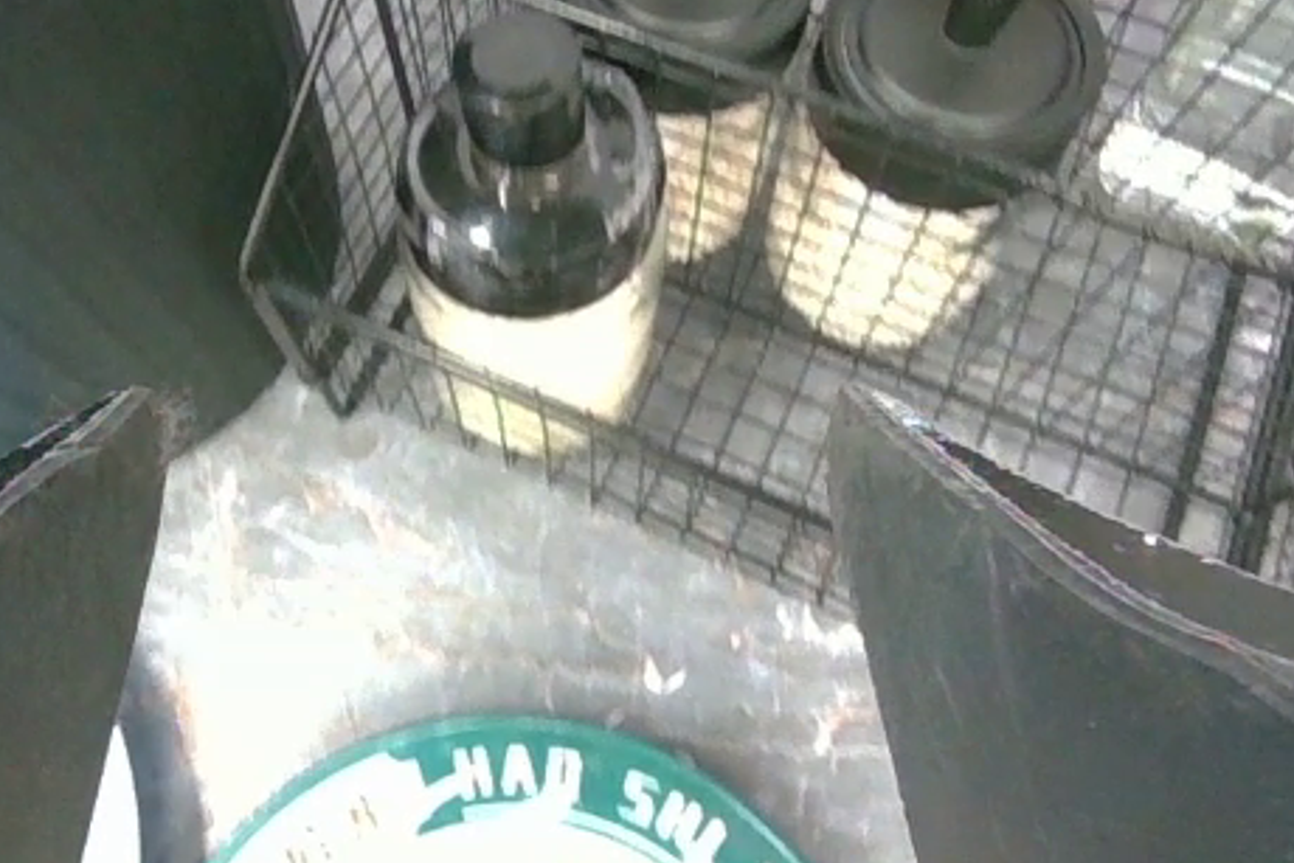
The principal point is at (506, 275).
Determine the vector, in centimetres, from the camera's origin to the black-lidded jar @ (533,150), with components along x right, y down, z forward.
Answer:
(0.5, -2.5, 24.0)
